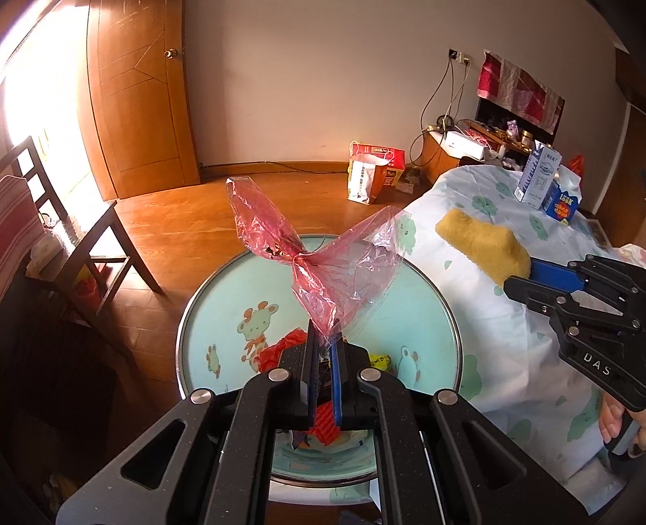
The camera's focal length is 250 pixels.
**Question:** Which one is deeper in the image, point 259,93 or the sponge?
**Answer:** point 259,93

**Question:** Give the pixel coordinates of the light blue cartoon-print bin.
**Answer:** 226,307

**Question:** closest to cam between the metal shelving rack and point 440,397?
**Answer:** I can't see the metal shelving rack here.

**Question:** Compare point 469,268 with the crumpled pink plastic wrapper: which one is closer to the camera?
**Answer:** the crumpled pink plastic wrapper

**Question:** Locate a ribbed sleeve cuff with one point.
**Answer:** I can't find the ribbed sleeve cuff in this picture.

